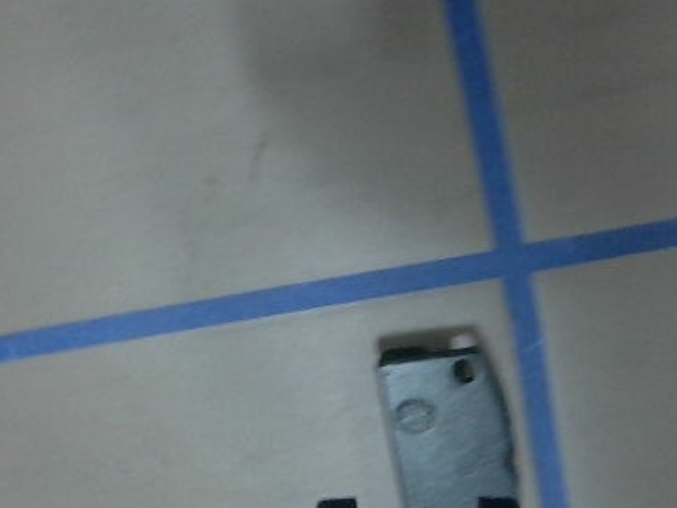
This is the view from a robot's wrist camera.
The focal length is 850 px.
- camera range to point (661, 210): 10 inches
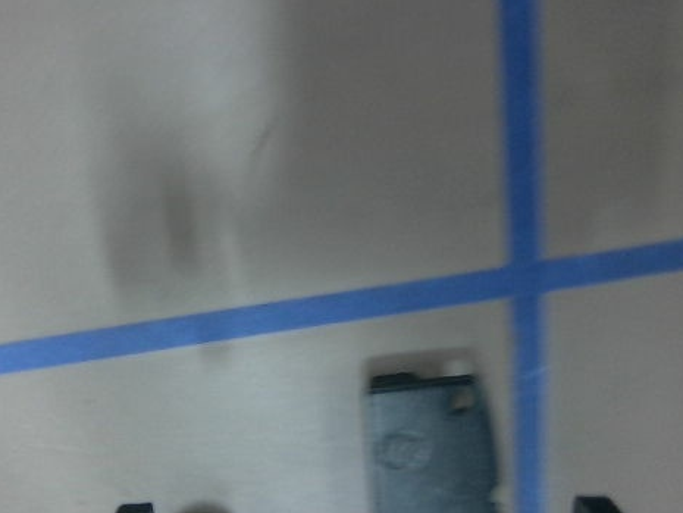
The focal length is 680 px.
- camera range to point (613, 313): 9 inches
